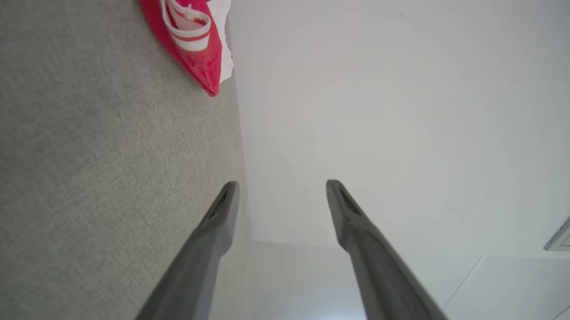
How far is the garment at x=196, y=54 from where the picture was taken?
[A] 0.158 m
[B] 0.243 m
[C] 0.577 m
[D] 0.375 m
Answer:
A
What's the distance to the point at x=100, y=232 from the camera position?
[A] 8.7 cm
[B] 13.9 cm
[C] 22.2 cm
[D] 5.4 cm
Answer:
B
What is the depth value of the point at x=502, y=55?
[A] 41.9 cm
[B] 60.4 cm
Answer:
A
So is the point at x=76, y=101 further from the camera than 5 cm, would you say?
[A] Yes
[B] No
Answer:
A
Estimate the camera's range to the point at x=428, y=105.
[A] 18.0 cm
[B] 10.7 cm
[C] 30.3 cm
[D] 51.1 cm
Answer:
D
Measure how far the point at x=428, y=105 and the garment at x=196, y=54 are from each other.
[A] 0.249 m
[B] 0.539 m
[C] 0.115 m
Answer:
B
